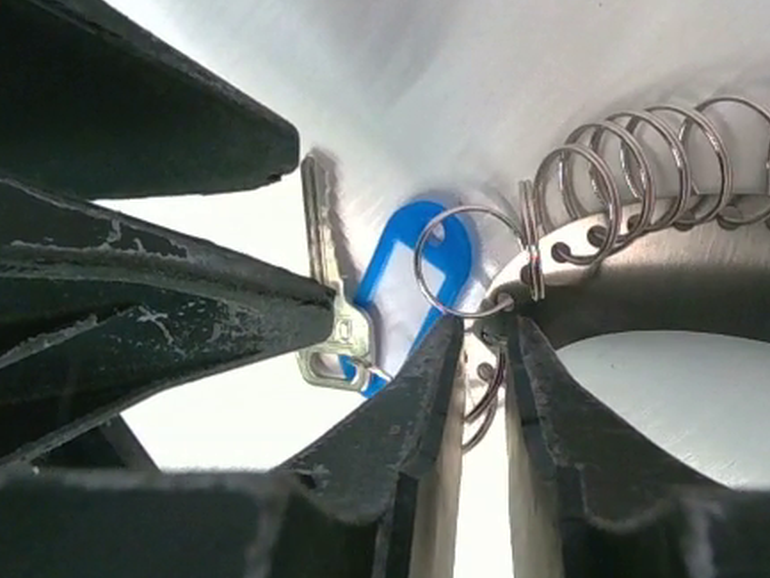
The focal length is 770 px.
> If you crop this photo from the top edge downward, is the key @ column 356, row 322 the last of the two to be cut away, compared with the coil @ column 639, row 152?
yes
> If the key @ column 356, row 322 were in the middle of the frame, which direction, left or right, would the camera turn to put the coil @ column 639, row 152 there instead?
right
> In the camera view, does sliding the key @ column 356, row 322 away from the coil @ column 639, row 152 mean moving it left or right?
left
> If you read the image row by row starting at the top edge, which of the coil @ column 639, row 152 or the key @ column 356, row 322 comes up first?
the coil
